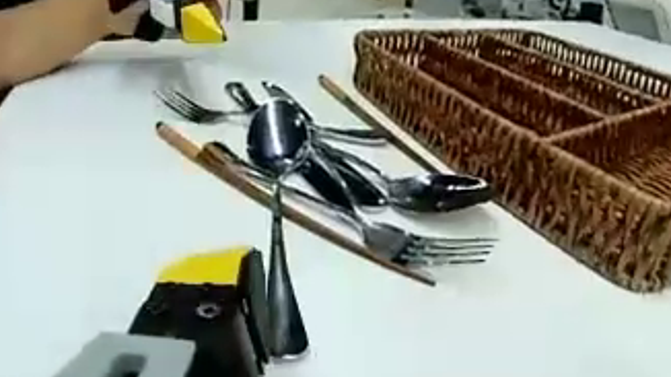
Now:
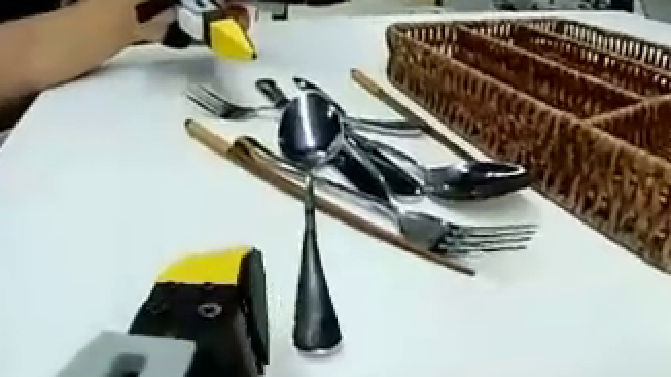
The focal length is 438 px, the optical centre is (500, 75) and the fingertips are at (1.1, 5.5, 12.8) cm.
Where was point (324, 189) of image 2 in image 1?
[291, 197]
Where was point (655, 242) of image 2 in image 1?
[611, 257]
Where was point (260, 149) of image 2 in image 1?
[229, 154]
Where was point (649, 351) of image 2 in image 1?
[607, 362]
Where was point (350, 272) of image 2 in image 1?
[317, 281]
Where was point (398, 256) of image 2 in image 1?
[362, 265]
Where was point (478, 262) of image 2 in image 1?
[439, 273]
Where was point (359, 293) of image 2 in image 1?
[325, 301]
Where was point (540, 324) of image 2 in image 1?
[500, 334]
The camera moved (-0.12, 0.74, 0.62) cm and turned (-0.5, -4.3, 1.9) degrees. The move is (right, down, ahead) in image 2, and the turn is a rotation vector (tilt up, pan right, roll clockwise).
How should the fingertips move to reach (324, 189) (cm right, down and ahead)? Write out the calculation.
Match in image 1: (291, 197)
Lens distortion: too large to triangulate
Estimated depth ≈ 22.9 cm
Right of the camera ≈ -10.0 cm
Down from the camera ≈ 6.5 cm
From the fingertips = (right, down, depth) - fingertips = (-10.0, 6.5, 22.9) - (1.1, 5.5, 12.8) = (-11.1, 1.0, 10.1) cm
Is that point where the fingertips would close? no
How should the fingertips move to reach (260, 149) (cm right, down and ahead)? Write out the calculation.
Match in image 1: (229, 154)
Lens distortion: too large to triangulate
Estimated depth ≈ 25.2 cm
Right of the camera ≈ -15.7 cm
Down from the camera ≈ 4.8 cm
From the fingertips = (right, down, depth) - fingertips = (-15.7, 4.8, 25.2) - (1.1, 5.5, 12.8) = (-16.8, -0.7, 12.4) cm
Is that point where the fingertips would close? no
